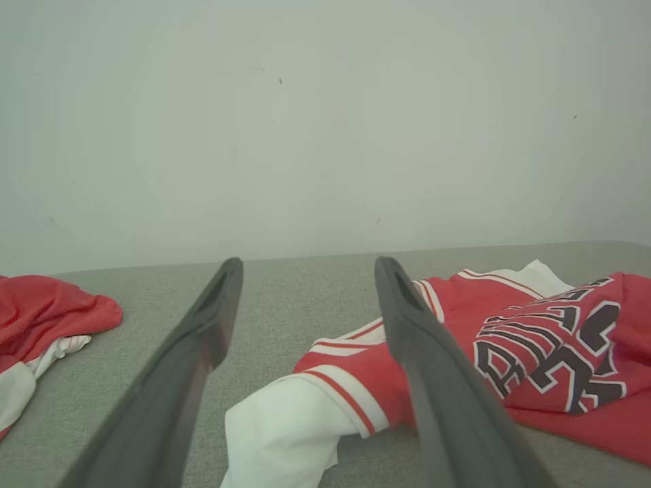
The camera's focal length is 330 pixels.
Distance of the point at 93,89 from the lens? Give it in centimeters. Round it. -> 50 centimetres
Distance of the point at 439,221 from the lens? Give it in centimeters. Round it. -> 69 centimetres
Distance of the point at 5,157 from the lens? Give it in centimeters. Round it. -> 50 centimetres
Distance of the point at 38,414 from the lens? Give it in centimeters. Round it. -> 22 centimetres
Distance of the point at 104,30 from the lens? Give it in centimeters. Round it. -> 47 centimetres
